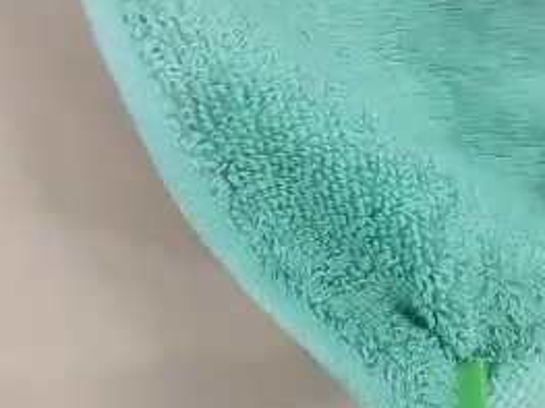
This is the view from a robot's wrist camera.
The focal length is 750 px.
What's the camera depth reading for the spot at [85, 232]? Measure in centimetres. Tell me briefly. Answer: It's roughly 18.2 centimetres from the lens.
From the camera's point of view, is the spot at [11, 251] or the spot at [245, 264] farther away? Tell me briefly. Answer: My answer is the spot at [11, 251].
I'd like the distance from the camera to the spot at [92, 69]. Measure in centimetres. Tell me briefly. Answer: Somewhere near 16.8 centimetres.
